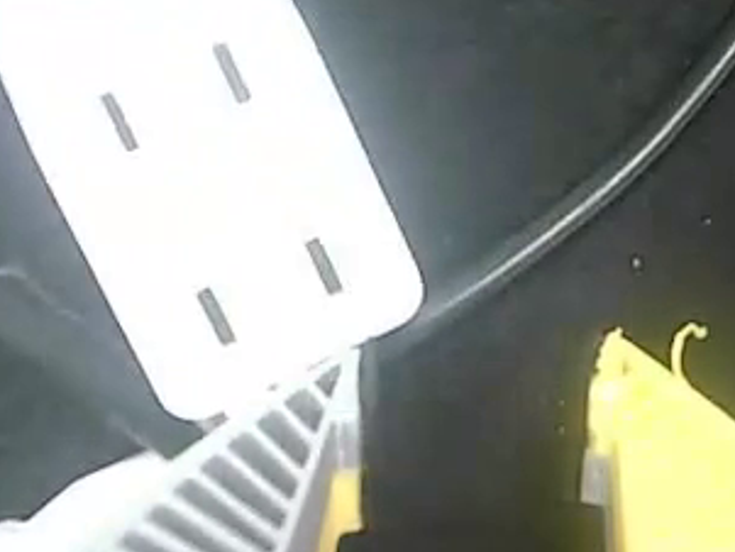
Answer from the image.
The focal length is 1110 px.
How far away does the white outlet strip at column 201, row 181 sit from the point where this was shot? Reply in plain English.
I'd say 11.2 centimetres.
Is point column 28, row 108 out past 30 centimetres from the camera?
Nope
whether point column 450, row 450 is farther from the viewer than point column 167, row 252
Yep
